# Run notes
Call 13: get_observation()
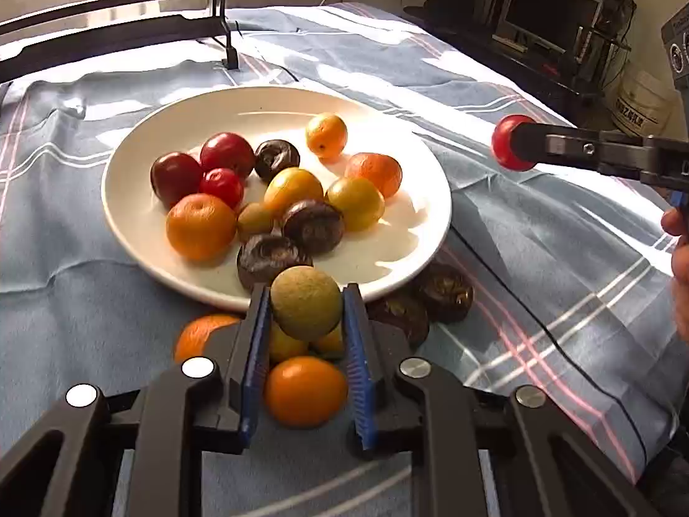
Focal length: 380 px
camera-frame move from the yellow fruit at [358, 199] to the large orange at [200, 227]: 9.6 cm left, 1.6 cm down and 3.4 cm back
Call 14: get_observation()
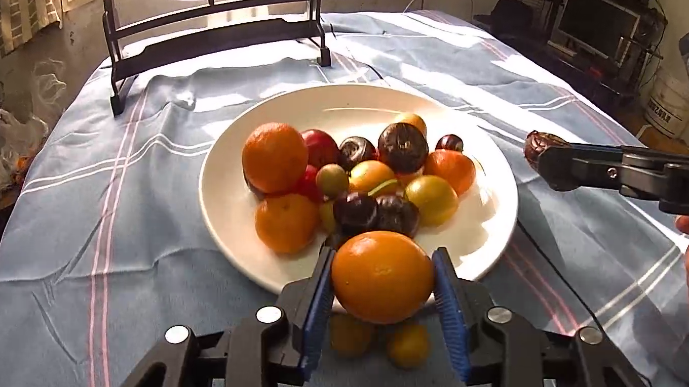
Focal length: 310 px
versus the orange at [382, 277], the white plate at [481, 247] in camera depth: farther
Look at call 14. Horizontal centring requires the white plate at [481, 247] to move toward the left.
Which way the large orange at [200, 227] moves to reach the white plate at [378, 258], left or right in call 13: right.
